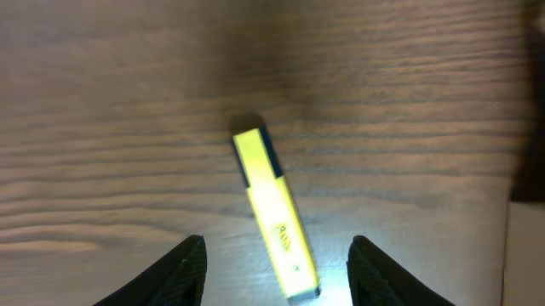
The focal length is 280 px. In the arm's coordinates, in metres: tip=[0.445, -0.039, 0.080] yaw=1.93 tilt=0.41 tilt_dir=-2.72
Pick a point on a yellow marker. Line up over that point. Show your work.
Yellow marker: at (267, 190)
Going straight down, the gripper lands at: (276, 202)
Offset right in the image ≈ -0.005 m
Offset up in the image ≈ 0.007 m
Image right, in the arm's axes = (cos(yaw), sin(yaw)) = (cos(1.93), sin(1.93)) = (-0.352, 0.936)
Image up, in the arm's axes = (-sin(yaw), cos(yaw)) = (-0.936, -0.352)
Move = offset right × image right + offset up × image up = -0.005 × (-0.352, 0.936) + 0.007 × (-0.936, -0.352) = (-0.005, -0.007) m
Goal = tip + move = (0.445, -0.039) + (-0.005, -0.007) = (0.440, -0.046) m
Length of the move = √((-0.005)² + (-0.007)²) = 0.009 m
Lined up before moving (within 0.02 m)? 0.009 < 0.02, so yes
